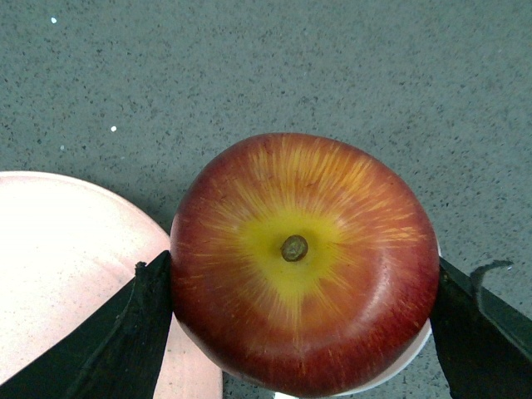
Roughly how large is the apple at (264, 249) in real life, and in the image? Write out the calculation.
True span ~ 7.2 cm
Edge pixels: (175, 214), (428, 315)
Span in the image = sqrt((428 - 175)**2 + (315 - 214)**2) = 272 px
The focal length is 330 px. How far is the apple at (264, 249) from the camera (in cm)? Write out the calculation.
Depth = focal length * true span / span in the image = 330 * 7.2 / 272 = 8.7 cm
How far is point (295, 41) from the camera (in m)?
0.267
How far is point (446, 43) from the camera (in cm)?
28.1
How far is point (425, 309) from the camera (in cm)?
8.3
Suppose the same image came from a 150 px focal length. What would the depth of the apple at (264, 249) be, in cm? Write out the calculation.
Depth = focal length * true span / span in the image = 150 * 7.2 / 272 = 4.0 cm
